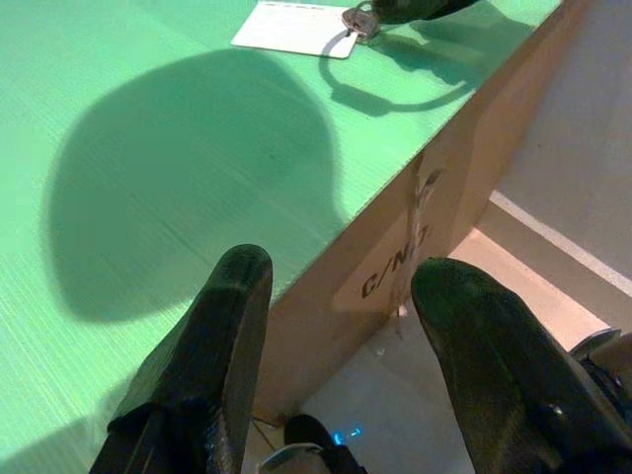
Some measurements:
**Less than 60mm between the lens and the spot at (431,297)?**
No

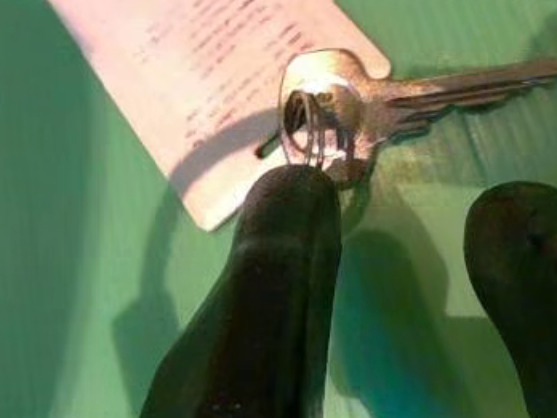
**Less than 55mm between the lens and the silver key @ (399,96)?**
No

